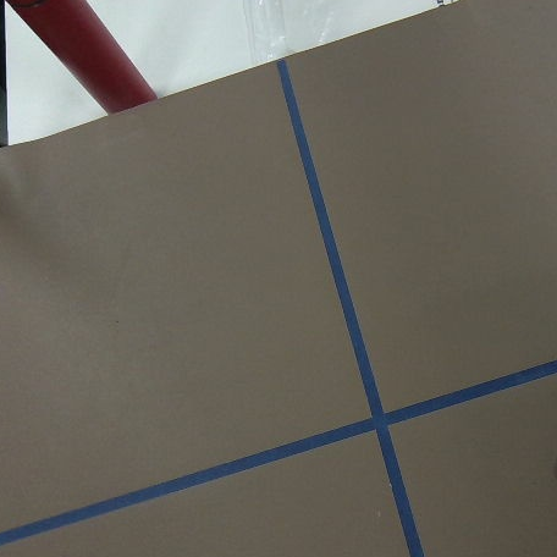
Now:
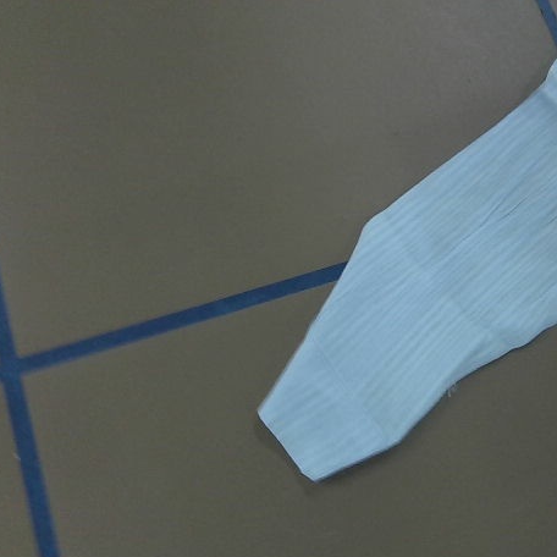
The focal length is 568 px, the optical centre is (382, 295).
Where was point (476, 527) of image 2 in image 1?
out of view
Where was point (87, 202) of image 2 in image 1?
[421, 305]
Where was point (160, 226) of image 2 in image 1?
[472, 321]
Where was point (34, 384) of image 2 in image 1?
[397, 432]
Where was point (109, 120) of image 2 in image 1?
[430, 248]
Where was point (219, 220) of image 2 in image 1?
[513, 315]
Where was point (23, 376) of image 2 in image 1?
[389, 426]
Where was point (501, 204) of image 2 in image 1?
out of view
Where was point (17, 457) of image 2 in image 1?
[389, 485]
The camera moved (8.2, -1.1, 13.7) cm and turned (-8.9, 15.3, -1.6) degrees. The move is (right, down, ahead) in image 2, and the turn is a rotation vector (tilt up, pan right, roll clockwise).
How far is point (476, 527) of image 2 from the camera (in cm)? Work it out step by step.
Same point in image 1: out of view, so can't triangulate
Depth by eye: about 33.8 cm
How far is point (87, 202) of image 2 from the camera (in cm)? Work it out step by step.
Same point in image 1: (421, 305)
Lens distortion: small
Corrected for the turn = (421, 305) rotated by (8.9, -15.3, 1.6) degrees = (268, 214)
Parallax in x = 268 - 87 = 181 px
Pixels from centre = 268 - 382 = -114 px
Depth = (focal length * move right - pixels from centre * move ahead) / parallax = (568 * 8.2 - (-114) * 13.7) / 181 = (4657.6 - (-1561.8)) / 181 = 6219.4 / 181 = 34.4 cm
